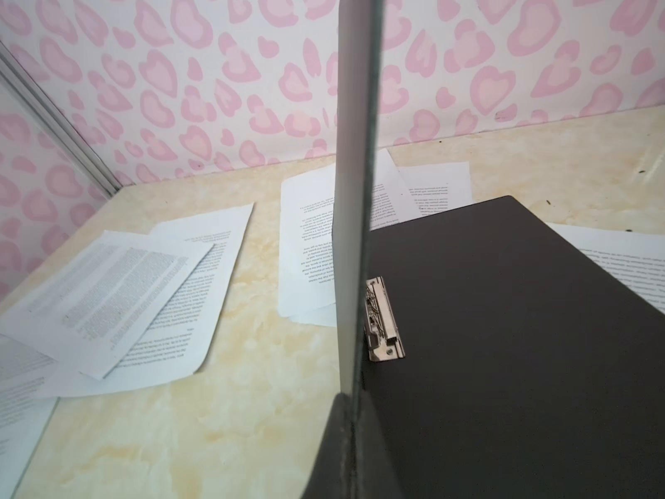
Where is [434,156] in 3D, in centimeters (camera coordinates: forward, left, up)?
(47.3, -17.7, 15.0)

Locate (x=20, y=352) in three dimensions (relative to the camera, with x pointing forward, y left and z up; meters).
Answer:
(0.410, 0.425, -0.132)

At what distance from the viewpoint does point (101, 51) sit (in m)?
0.553

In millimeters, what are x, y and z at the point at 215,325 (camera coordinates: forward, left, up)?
(349, 140, -87)

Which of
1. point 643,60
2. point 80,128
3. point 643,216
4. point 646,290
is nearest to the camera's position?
point 646,290

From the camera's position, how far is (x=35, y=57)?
0.582m

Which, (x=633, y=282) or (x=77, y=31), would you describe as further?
(x=77, y=31)

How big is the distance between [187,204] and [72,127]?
1.178 ft

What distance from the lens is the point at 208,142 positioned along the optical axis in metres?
0.643

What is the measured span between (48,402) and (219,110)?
0.506m

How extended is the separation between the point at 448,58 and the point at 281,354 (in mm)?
500

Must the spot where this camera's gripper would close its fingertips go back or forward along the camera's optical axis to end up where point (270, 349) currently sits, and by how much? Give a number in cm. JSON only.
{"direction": "forward", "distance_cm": 21.3}

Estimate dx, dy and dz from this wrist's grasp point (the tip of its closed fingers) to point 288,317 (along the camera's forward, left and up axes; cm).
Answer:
(23.5, 5.5, -2.3)

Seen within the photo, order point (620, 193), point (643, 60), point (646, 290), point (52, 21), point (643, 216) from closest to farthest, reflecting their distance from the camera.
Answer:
point (646, 290) → point (643, 216) → point (620, 193) → point (643, 60) → point (52, 21)

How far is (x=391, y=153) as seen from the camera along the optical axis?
51.7cm

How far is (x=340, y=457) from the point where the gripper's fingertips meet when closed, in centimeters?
2.8

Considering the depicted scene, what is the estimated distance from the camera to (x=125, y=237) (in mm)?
552

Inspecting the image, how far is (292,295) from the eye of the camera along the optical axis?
1.144 feet

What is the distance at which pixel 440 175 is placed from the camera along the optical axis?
0.435 meters

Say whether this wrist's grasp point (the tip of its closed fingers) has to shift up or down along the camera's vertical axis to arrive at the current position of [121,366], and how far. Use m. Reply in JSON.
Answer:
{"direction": "down", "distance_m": 0.078}

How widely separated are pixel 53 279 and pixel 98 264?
0.081 metres

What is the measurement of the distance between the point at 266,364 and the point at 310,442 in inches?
3.47

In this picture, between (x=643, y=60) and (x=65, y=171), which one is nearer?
(x=643, y=60)

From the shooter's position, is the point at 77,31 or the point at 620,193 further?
the point at 77,31

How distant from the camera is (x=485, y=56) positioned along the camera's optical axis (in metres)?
0.445

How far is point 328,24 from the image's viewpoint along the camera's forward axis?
1.512 ft

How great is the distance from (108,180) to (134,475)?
713 mm
